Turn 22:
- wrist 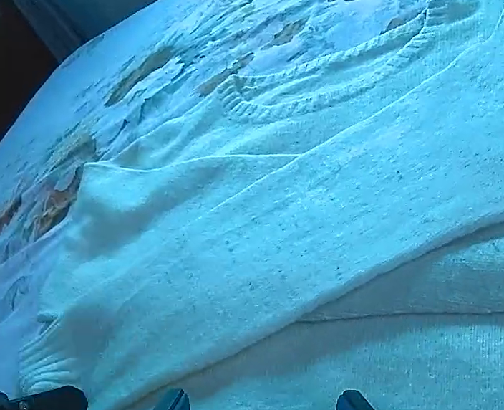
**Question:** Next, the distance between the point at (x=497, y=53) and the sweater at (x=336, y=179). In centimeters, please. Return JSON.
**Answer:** {"estimate_cm": 11.4}

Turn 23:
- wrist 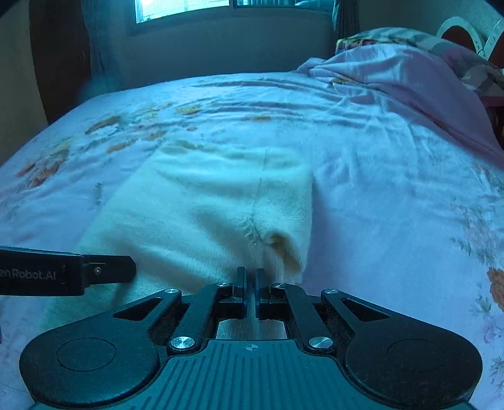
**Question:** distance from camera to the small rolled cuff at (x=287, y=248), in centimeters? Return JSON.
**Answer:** {"estimate_cm": 15.8}

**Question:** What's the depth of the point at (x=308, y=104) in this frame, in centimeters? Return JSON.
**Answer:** {"estimate_cm": 48.2}

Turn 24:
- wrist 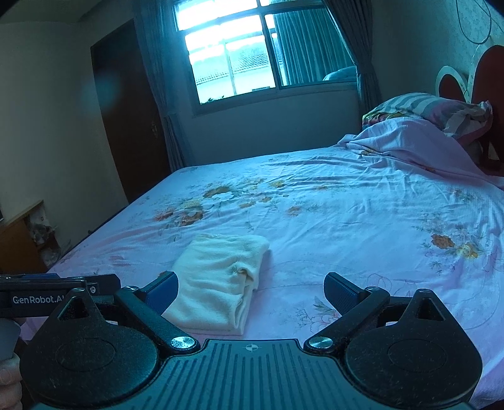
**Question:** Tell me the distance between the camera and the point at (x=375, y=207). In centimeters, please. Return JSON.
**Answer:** {"estimate_cm": 60.0}

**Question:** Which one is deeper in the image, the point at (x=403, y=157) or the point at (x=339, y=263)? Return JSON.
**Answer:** {"estimate": "point at (x=403, y=157)"}

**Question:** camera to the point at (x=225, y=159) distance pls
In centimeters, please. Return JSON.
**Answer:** {"estimate_cm": 228.0}

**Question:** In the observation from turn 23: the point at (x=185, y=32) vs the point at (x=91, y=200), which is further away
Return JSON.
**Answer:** {"estimate": "point at (x=185, y=32)"}

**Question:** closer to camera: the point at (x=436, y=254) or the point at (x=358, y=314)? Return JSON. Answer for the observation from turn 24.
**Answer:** {"estimate": "point at (x=358, y=314)"}

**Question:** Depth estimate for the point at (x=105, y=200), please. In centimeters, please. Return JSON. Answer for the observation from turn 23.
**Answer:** {"estimate_cm": 26.2}

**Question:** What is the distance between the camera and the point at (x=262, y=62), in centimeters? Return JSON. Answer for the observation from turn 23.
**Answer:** {"estimate_cm": 146.1}

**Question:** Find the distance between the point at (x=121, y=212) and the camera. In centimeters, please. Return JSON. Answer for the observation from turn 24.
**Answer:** {"estimate_cm": 106.8}

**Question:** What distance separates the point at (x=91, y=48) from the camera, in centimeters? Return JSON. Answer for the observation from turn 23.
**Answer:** {"estimate_cm": 119.0}

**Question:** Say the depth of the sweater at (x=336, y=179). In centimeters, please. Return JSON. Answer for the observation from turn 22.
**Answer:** {"estimate_cm": 25.3}

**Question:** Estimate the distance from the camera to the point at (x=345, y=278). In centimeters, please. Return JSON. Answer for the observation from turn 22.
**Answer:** {"estimate_cm": 19.5}

